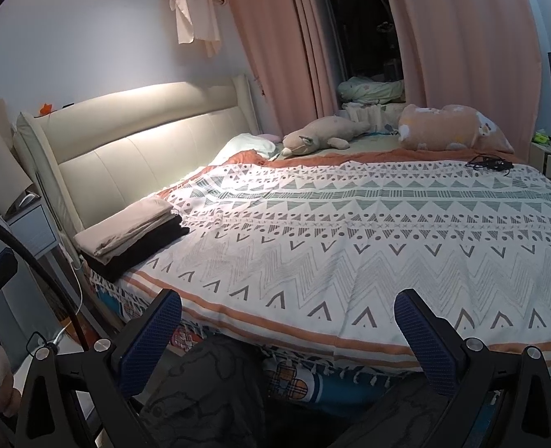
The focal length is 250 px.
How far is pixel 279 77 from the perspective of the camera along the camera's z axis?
1.740m

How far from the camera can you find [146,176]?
1.242 m

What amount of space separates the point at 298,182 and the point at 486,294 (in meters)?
0.786

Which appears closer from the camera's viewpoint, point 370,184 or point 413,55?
point 370,184

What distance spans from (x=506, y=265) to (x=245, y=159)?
4.607ft

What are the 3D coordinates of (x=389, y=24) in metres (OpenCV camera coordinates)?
(0.963, -1.725, 1.602)

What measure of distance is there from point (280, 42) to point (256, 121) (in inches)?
26.57

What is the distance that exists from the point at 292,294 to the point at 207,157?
139.8cm

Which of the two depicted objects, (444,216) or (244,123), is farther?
(244,123)

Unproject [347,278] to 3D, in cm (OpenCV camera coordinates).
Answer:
(12.1, 9.3, 42.4)

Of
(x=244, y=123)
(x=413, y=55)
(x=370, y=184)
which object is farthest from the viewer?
(x=244, y=123)

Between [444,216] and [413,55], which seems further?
[413,55]

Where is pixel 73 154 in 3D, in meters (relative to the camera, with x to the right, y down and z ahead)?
(-0.961, -0.324, 0.930)

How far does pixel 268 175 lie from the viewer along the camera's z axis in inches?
45.51

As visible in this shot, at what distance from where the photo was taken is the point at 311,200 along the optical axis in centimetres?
78.7

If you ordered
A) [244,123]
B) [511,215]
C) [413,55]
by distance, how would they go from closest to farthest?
[511,215] < [413,55] < [244,123]

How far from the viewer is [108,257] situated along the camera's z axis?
606 millimetres

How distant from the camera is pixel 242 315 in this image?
0.415 m

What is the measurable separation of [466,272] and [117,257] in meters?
0.800

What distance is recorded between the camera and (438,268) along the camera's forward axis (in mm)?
367

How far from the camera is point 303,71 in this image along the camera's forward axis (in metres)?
1.628

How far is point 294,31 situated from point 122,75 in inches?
47.53

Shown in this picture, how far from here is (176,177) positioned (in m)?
1.407
